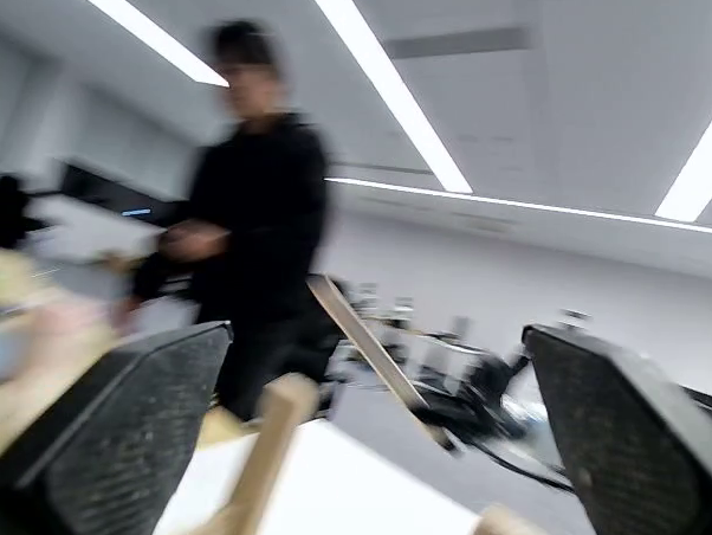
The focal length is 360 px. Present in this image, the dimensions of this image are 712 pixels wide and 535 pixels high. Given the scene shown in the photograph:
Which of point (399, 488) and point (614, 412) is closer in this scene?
point (614, 412)

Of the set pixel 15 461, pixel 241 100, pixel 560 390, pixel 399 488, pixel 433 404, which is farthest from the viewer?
pixel 241 100

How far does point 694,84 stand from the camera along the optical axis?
1781 mm

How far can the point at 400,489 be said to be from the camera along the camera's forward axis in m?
0.632

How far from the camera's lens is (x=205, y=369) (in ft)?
0.261

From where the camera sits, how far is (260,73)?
3.186ft

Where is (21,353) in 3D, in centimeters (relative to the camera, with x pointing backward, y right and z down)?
(-52.9, -48.9, 12.6)

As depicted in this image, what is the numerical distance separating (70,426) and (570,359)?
84 mm

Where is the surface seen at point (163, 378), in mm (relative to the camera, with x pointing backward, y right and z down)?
(-65, -35, 20)

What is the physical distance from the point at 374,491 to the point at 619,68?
2.312 m

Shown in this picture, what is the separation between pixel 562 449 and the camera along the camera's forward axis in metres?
0.070

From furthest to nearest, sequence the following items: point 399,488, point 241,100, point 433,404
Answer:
point 241,100
point 399,488
point 433,404

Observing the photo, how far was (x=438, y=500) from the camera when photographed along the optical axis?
63.3cm

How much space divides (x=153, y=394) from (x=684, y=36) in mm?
2354

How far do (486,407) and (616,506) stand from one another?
0.316 meters

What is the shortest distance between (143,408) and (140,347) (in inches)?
0.43

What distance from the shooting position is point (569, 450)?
0.219ft

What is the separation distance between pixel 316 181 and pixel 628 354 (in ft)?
3.060

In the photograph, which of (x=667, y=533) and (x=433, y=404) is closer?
(x=667, y=533)

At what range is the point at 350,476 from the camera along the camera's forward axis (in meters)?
0.627

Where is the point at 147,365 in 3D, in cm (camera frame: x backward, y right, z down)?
(-6.1, -3.5, 1.7)

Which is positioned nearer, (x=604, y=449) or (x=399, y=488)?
(x=604, y=449)

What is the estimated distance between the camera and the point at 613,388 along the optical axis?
0.188ft
